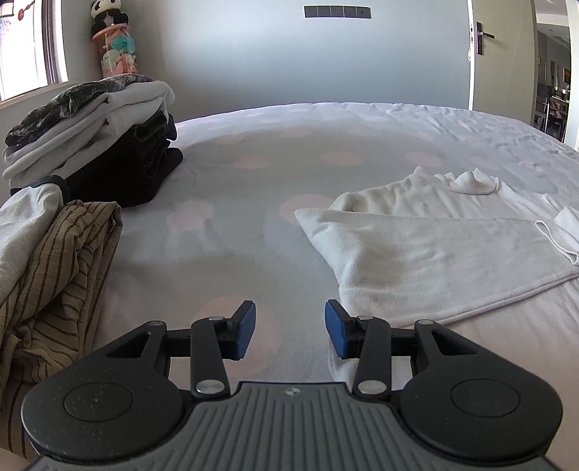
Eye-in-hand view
Depth of the spot at (521, 175) from the viewer? I need it in centimetres.
=> 39.7cm.
The dotted bedsheet at (261, 186) is how far from the camera? I need it in centimetres.
=> 38.9cm.
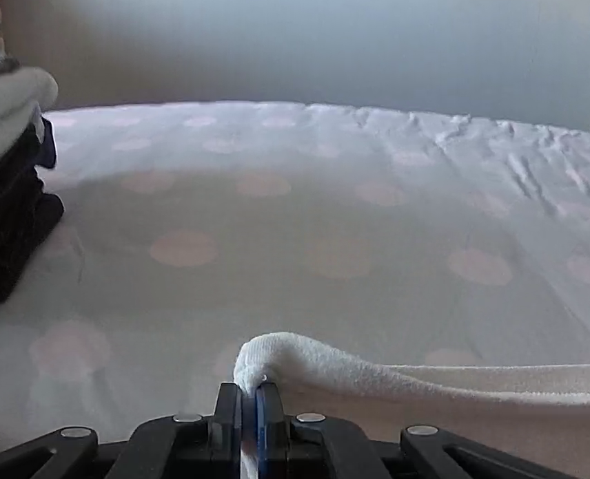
Depth of the bed at (318, 227) from the viewer? I need it in centimetres.
=> 58.0cm.
The spot at (359, 87) is how far from the camera? I need it in centimetres.
=> 189.1cm.
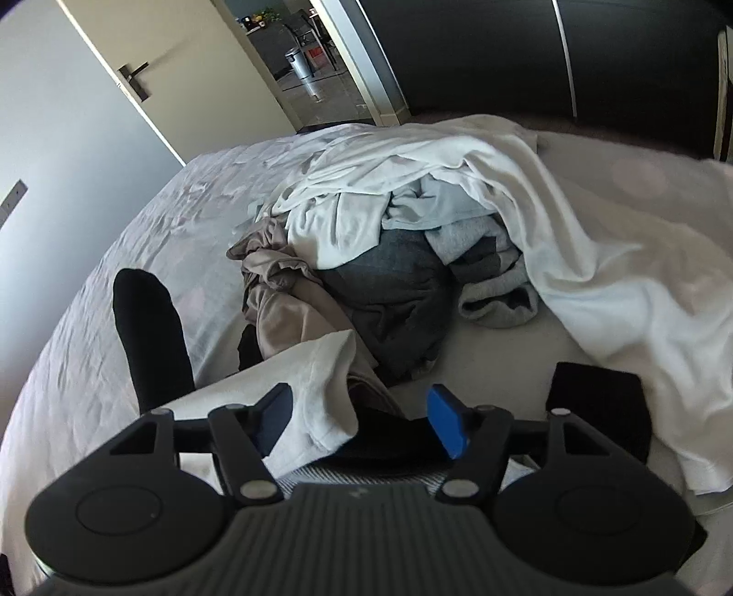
Depth of the white sheet-like garment at (595, 256) from the viewer? I need it in centimetres.
=> 19.9cm.
The spot at (352, 221) is how far from the camera? I need it in centimetres.
=> 31.6cm.
